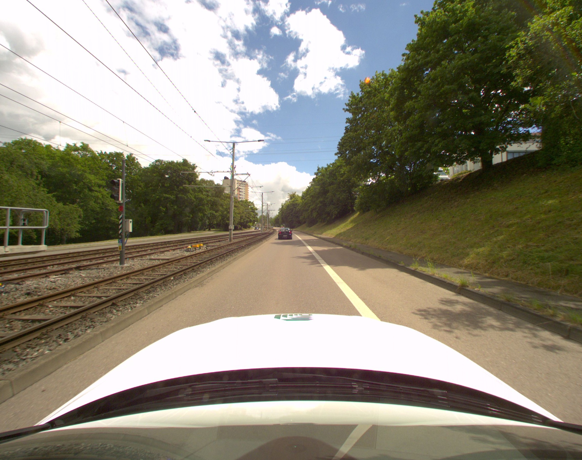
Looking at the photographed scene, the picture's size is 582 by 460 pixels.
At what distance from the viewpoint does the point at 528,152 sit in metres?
12.1

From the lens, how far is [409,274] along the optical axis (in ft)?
23.9

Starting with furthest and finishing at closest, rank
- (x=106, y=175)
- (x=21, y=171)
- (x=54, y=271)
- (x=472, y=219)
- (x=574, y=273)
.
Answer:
(x=106, y=175) → (x=21, y=171) → (x=472, y=219) → (x=54, y=271) → (x=574, y=273)

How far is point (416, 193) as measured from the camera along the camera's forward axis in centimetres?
2407

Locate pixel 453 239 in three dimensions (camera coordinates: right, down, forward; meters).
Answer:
(6.31, 0.37, 9.12)

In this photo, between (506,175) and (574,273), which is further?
(506,175)

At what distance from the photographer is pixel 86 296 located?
18.1ft

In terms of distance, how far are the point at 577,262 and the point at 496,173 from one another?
40.9ft

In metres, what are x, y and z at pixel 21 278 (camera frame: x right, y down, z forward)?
(-7.83, 1.38, 6.83)

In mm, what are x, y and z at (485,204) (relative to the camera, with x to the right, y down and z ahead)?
(9170, -1180, 11048)

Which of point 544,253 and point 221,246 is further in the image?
point 221,246

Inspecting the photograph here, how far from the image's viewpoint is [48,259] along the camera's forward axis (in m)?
10.5

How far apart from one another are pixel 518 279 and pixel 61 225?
34.9 m

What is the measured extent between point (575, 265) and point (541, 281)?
0.62 metres

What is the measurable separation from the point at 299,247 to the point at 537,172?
13.6m

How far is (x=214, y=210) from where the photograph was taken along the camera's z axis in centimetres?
7842

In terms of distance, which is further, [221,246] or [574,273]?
[221,246]

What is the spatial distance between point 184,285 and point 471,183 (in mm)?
18103

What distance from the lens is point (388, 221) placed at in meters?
19.4

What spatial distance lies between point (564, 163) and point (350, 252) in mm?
10092

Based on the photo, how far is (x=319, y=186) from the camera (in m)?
55.2

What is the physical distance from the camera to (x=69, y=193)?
131 feet

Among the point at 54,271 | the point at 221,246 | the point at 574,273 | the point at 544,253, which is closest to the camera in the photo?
the point at 574,273
